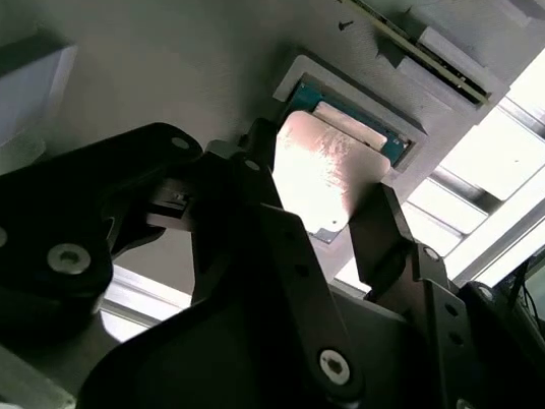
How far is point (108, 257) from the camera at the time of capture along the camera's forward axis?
7.2 cm

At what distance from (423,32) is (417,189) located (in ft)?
0.264

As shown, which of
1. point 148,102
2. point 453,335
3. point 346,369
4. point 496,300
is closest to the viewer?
point 346,369

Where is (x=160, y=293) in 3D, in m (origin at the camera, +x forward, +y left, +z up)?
(0.222, 0.061, -0.048)

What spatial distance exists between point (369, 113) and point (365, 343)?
86mm

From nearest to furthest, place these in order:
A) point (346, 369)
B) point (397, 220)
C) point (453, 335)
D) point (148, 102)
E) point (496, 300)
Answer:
point (346, 369)
point (453, 335)
point (496, 300)
point (397, 220)
point (148, 102)

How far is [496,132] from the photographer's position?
0.529 ft

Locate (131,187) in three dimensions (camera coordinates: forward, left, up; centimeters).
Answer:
(9.4, 3.2, 0.4)

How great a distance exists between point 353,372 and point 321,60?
0.358 feet

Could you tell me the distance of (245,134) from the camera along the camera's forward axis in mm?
158

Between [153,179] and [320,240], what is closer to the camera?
[153,179]

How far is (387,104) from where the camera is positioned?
0.147m

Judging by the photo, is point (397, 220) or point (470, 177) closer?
point (397, 220)

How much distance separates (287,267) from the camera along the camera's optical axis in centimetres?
8.1

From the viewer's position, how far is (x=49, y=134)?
0.164m

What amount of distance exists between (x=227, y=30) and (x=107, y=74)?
4.8 centimetres

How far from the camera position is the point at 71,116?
15.9 cm

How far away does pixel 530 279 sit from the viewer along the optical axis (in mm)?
1127

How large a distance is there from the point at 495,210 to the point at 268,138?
0.388 ft

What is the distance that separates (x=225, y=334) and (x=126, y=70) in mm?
113

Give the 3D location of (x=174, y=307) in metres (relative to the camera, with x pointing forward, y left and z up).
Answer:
(0.227, 0.054, -0.057)

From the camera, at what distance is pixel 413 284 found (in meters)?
0.105

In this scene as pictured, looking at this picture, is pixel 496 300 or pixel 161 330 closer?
pixel 161 330
